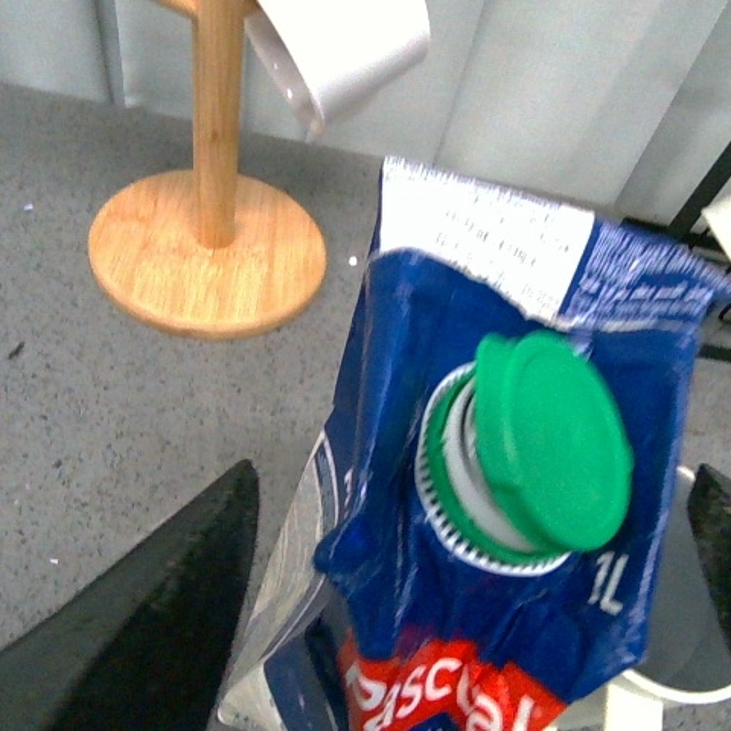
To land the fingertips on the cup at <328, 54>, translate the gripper 5cm to the left, 6cm up and 21cm forward.
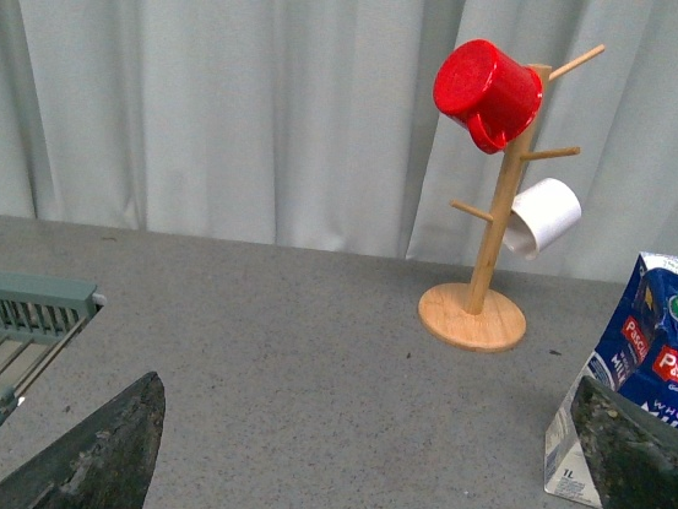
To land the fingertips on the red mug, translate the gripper 13cm to the right, 1cm up and 36cm forward.
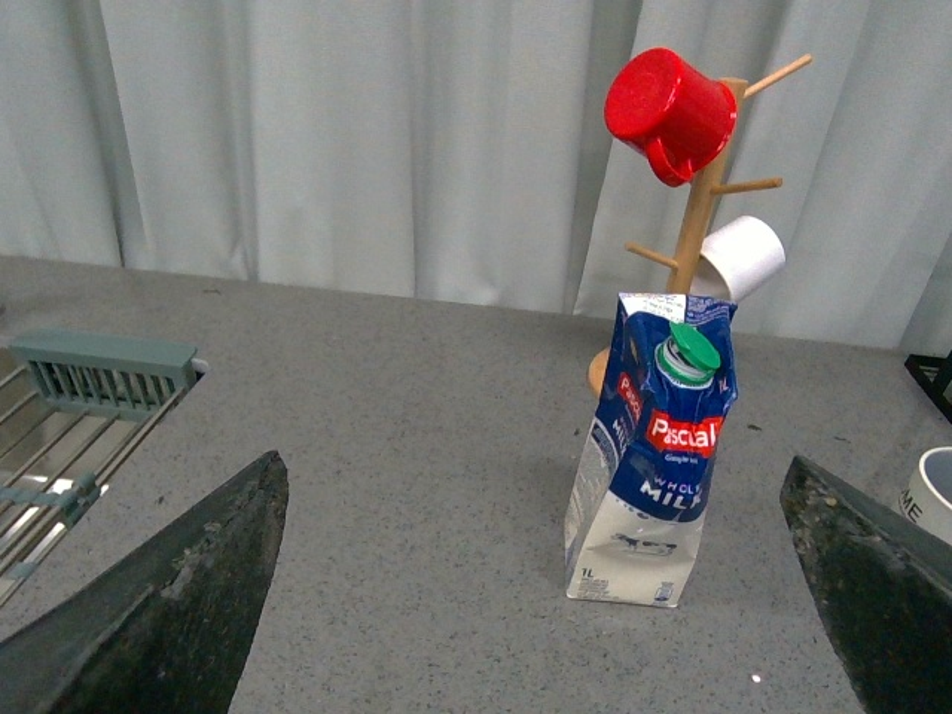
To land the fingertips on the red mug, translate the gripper 13cm to the right, 1cm up and 35cm forward.
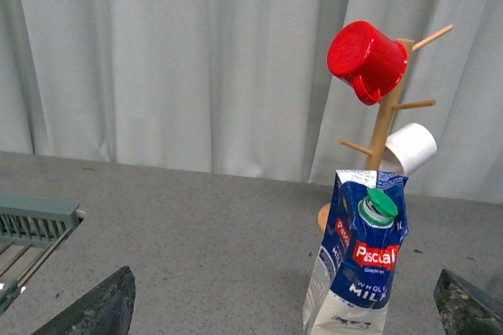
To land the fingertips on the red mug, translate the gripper 13cm to the right, 2cm up and 35cm forward.
